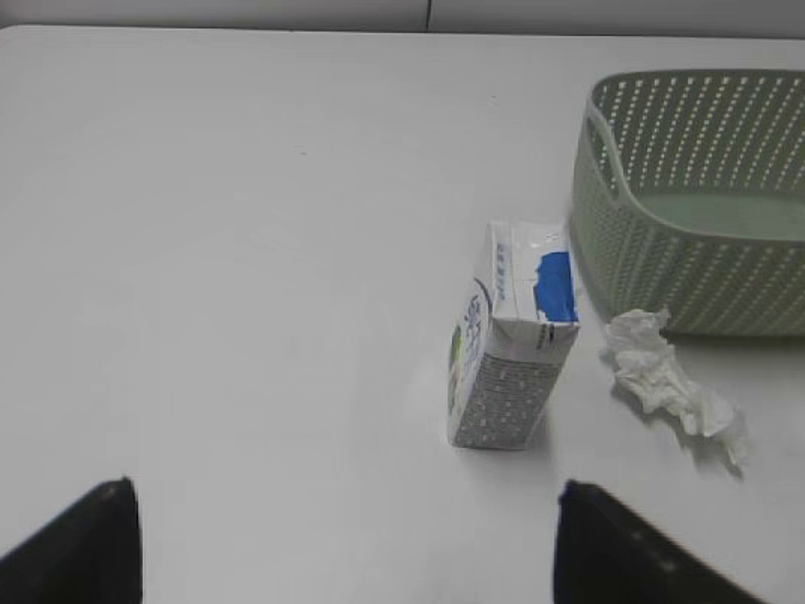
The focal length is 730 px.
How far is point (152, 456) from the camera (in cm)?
38.7
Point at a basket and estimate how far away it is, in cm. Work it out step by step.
Pixel: (693, 214)
Edges: (691, 71), (691, 332)
Size in pixels = 332 - 71 = 261 px
Physical size ~ 16.6 cm
Depth = focal length * physical size / size in pixels = 730 * 16.6 / 261 = 46.4 cm
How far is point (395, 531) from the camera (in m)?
0.362
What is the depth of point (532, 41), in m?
0.656
